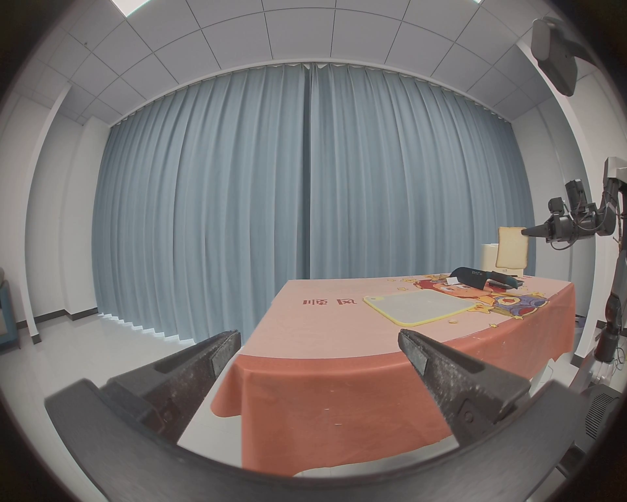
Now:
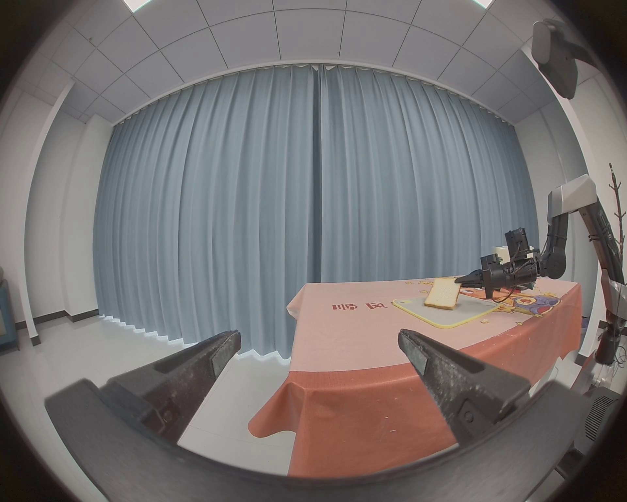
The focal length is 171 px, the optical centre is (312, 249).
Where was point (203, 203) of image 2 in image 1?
[197, 202]
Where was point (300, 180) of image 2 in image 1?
[290, 178]
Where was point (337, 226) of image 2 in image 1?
[326, 224]
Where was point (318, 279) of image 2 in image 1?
[307, 276]
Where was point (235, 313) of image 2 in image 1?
[228, 310]
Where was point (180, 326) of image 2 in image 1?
[176, 323]
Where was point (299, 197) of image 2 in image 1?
[288, 195]
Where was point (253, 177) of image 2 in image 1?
[244, 176]
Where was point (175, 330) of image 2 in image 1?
[171, 327]
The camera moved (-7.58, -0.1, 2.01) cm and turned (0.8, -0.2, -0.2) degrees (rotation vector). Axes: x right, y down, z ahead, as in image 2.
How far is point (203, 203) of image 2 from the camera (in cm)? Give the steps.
Same point in image 1: (197, 202)
Lens distortion: too large to triangulate
Estimated depth ≈ 123.0 cm
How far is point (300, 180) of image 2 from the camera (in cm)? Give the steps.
Same point in image 1: (290, 178)
Lens distortion: small
With the camera's turn undone = (290, 178) rotated by (-0.8, 0.2, 0.2) degrees = (291, 181)
Disparity in x = 291 - 300 = -9 px, too small to triangulate
Estimated depth ≈ 121.7 cm
